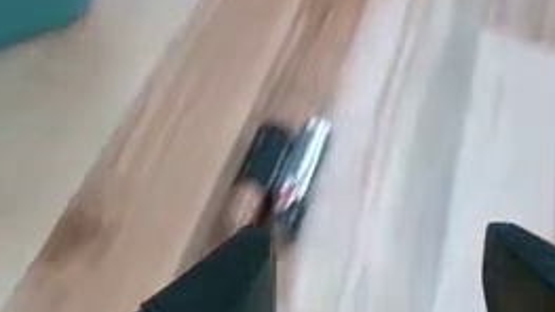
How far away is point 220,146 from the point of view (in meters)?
0.264

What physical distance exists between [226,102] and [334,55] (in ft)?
0.190

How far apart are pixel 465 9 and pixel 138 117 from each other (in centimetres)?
17.7

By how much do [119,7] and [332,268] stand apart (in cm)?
14.8

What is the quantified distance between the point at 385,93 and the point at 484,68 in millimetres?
57

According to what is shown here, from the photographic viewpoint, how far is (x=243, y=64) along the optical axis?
0.291 meters

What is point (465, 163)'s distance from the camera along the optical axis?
0.919ft

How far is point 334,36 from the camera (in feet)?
1.024

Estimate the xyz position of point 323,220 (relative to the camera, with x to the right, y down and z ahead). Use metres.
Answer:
(0.017, 0.024, 0.252)

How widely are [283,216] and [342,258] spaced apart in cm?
2.7

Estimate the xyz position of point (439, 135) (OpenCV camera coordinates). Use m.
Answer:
(0.069, -0.009, 0.287)

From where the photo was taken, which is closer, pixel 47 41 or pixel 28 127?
pixel 28 127

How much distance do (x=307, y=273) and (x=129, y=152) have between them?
7.9cm

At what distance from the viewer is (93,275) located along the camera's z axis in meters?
0.225

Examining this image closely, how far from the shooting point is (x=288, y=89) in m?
0.287

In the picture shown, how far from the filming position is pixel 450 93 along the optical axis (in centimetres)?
30.2

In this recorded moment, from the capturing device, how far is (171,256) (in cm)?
23.3

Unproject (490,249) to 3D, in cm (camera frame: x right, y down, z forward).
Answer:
(3.2, 1.4, 10.1)

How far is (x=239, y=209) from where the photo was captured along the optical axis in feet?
0.785
